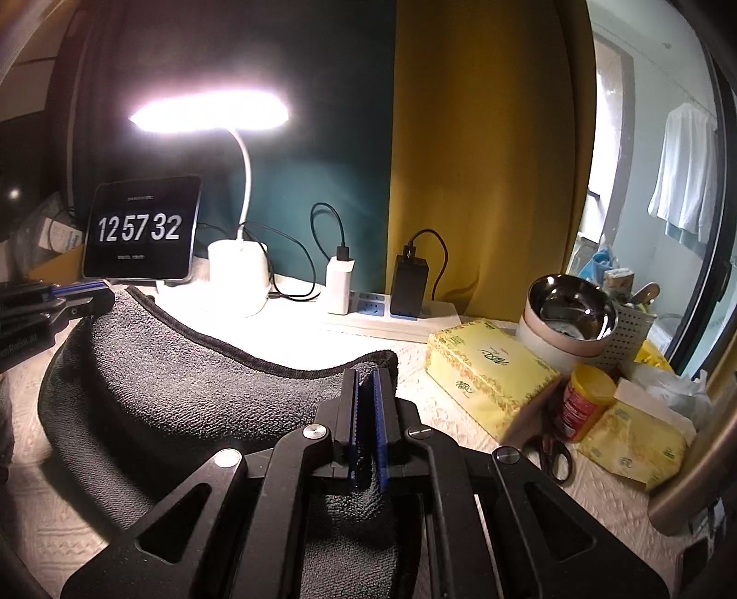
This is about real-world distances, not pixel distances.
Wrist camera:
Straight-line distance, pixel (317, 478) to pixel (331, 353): 246 millimetres.
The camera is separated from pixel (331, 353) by 308 millimetres.
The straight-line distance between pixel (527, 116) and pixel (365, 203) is 236 millimetres.
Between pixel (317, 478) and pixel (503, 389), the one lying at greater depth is pixel (503, 389).
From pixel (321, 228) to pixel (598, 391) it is 383 millimetres.
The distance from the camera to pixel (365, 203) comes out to 357 millimetres.
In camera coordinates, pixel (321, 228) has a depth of 377 millimetres.
